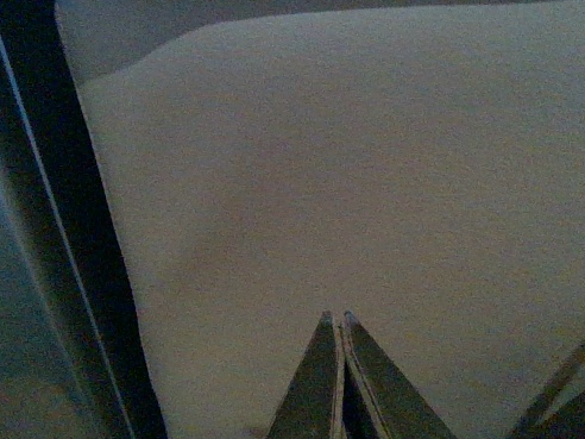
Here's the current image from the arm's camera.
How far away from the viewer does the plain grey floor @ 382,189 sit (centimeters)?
~23.5 cm
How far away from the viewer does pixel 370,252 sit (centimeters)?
~25.4 cm
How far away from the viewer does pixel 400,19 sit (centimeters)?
~19.7 cm
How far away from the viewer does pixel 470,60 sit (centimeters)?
~20.4 cm
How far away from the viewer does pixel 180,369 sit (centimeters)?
~31.0 cm
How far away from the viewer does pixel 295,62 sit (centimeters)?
~20.6 cm
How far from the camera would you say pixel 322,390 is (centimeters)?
~7.6 cm
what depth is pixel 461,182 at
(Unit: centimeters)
~23.2 cm
